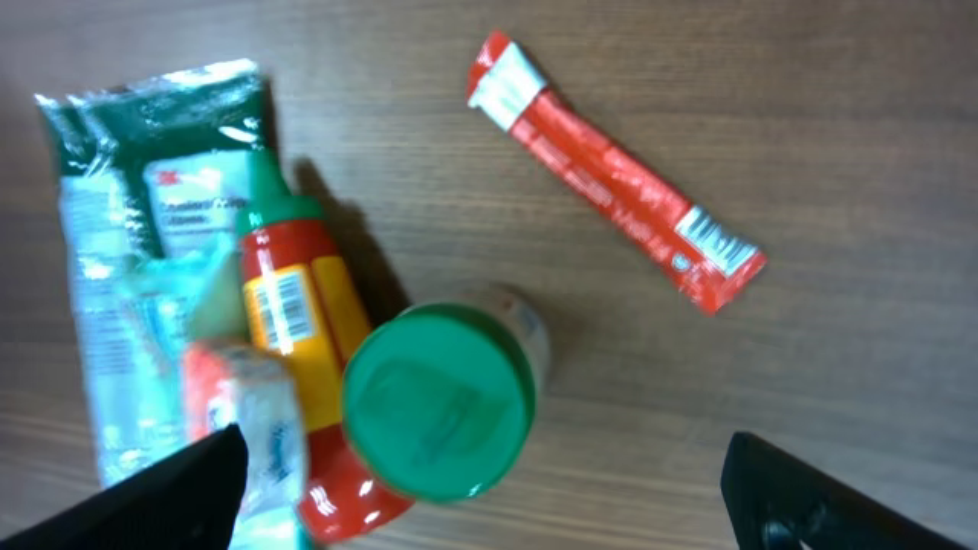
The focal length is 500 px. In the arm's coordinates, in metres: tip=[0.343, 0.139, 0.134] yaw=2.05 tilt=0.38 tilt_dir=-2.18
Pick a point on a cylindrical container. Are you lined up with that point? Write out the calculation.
Cylindrical container: pixel (446, 372)
Spot straight below the gripper: (525, 356)
Error right in the picture ≈ -0.025 m
Error up in the picture ≈ -0.004 m
Picture right, in the arm's axes = (cos(yaw), sin(yaw)) = (cos(2.05), sin(2.05)) = (-0.461, 0.887)
Picture up, in the arm's axes = (-sin(yaw), cos(yaw)) = (-0.887, -0.461)
Move = error right × picture right + error up × picture up = -0.025 × (-0.461, 0.887) + (-0.004) × (-0.887, -0.461) = (0.015, -0.020) m
New position = tip + move = (0.343, 0.139) + (0.015, -0.020) = (0.358, 0.119) m
Length of the move = √(0.015² + (-0.020)²) = 0.025 m
Lined up (within 0.02 m)? 0.025 ≥ 0.02, so no
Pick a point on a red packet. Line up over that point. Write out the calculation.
Red packet: pixel (708, 258)
Spot straight below the gripper: (525, 356)
Error right in the picture ≈ 0.071 m
Error up in the picture ≈ 0.031 m
Picture right, in the arm's axes = (cos(yaw), sin(yaw)) = (cos(2.05), sin(2.05)) = (-0.461, 0.887)
Picture up, in the arm's axes = (-sin(yaw), cos(yaw)) = (-0.887, -0.461)
Move = error right × picture right + error up × picture up = 0.071 × (-0.461, 0.887) + 0.031 × (-0.887, -0.461) = (-0.060, 0.049) m
New position = tip + move = (0.343, 0.139) + (-0.060, 0.049) = (0.283, 0.188) m
Length of the move = √((-0.060)² + 0.049²) = 0.077 m
Already lined up (within 0.02 m)? 0.077 ≥ 0.02, so no
